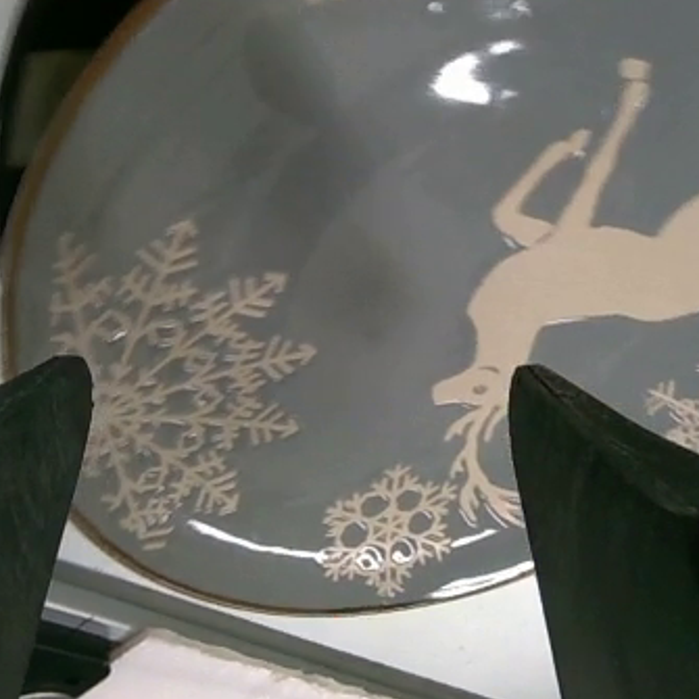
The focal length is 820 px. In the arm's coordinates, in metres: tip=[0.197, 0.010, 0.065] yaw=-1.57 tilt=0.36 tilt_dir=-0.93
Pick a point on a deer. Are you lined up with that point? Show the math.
Deer: pixel (572, 268)
Going straight down, the gripper lands at: (256, 271)
Offset right in the image ≈ 0.080 m
Offset up in the image ≈ -0.017 m
Image right, in the arm's axes = (cos(yaw), sin(yaw)) = (cos(-1.57), sin(-1.57)) = (0.001, -1.000)
Image up, in the arm's axes = (-sin(yaw), cos(yaw)) = (1.000, 0.001)
Move = offset right · image right + offset up · image up = 0.080 · (0.001, -1.000) + (-0.017) · (1.000, 0.001) = (-0.017, -0.080) m
New position = tip + move = (0.197, 0.010) + (-0.017, -0.080) = (0.180, -0.070) m
Distance to move = √((-0.017)² + (-0.080)²) = 0.082 m
Lined up (within 0.02 m)? 0.082 ≥ 0.02, so no
